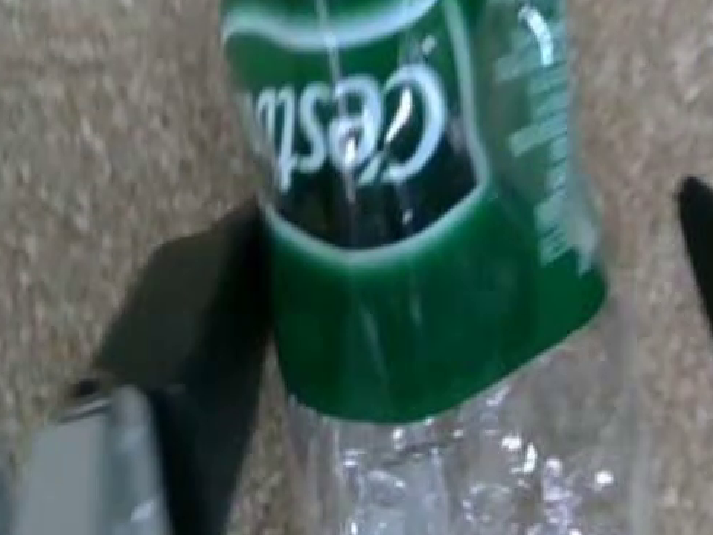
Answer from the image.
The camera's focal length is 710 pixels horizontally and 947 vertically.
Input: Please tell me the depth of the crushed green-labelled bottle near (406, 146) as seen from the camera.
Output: Depth: 0.095 metres.
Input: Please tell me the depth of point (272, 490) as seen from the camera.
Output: Depth: 0.146 metres.
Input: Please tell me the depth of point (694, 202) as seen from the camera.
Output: Depth: 0.119 metres.
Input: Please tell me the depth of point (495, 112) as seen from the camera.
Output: Depth: 0.096 metres.
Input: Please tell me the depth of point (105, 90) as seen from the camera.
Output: Depth: 0.146 metres.
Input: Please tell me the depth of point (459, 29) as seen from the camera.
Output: Depth: 0.094 metres.
